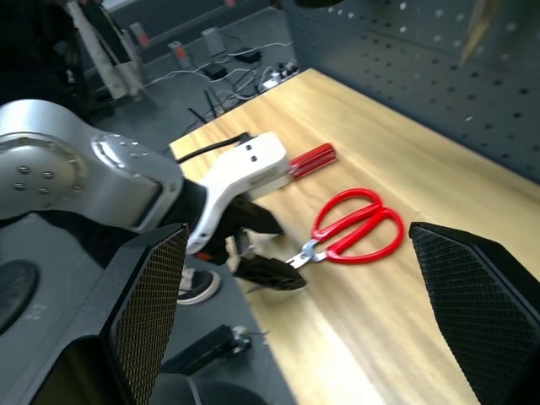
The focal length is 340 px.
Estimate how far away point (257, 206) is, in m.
0.300
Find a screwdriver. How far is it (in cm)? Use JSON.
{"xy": [311, 158], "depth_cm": 40.9}
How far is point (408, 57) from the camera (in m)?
0.372
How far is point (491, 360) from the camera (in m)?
0.069
